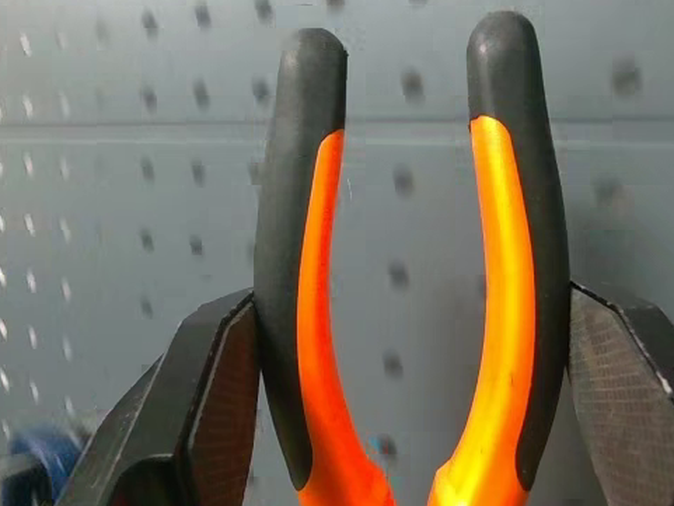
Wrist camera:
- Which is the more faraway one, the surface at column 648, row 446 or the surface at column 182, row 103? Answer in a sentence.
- Between the surface at column 648, row 446 and the surface at column 182, row 103, the more distant from the lens is the surface at column 182, row 103.
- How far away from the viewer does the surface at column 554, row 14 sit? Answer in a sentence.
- The surface at column 554, row 14 has a depth from the camera of 12.3 cm.
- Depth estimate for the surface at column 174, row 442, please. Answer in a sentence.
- The surface at column 174, row 442 lies at roughly 6.2 cm from the camera.
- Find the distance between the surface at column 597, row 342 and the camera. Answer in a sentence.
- Seen from the camera, the surface at column 597, row 342 lies at a depth of 7.8 cm.
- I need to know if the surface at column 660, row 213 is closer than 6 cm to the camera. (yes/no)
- no
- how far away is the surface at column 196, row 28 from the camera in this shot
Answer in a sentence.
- As far as I can tell, the surface at column 196, row 28 is 17.6 cm from the camera.
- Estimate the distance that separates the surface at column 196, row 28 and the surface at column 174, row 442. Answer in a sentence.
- The segment joining the surface at column 196, row 28 and the surface at column 174, row 442 has a length of 14.9 cm.
